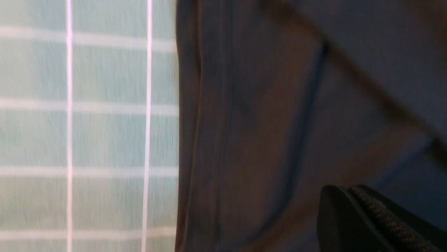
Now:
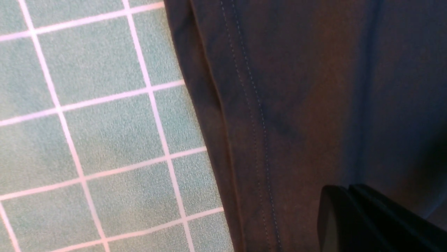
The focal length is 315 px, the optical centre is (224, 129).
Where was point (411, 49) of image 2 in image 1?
[353, 85]
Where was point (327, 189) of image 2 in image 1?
on the gripper
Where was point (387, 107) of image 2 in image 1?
[329, 124]
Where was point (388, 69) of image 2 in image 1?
[334, 95]
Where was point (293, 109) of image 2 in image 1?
[259, 104]
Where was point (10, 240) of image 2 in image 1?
out of view
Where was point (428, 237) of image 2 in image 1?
on the gripper
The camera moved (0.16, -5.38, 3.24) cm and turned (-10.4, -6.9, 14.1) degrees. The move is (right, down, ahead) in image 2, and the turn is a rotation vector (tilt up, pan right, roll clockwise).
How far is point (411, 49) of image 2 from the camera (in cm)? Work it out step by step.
Match in image 1: (353, 85)
Lens distortion: small
Without the rotation = (353, 85) rotated by (10.4, 6.9, -14.1) degrees = (384, -19)
Parallax in y = -19 - 49 = -68 px
Pixels from centre = -19 - 129 = -148 px
Depth = (focal length * move down - pixels from centre * move ahead) / parallax = (315 * (-5.38) - (-148) * 3.24) / (-68) = (-1694.7 - (-479.52)) / (-68) = -1215.18 / (-68) = 17.9 cm
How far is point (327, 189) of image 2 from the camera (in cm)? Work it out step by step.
Match in image 1: it moves with the camera, so can't triangulate
Estimated depth ≈ 11.0 cm
